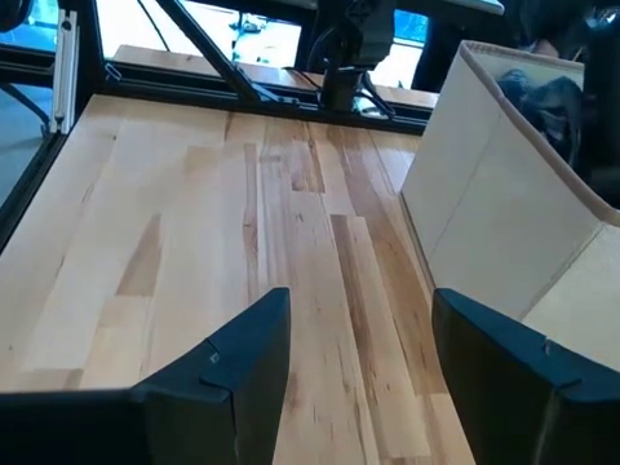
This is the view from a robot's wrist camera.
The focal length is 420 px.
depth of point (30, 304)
361 millimeters
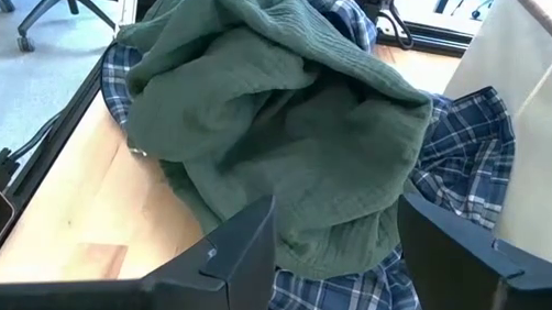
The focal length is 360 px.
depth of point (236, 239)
75 millimeters
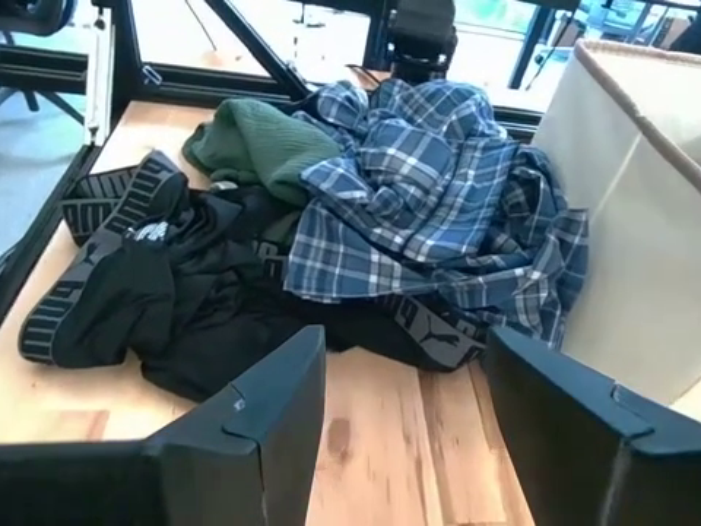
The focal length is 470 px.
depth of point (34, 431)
314 millimeters
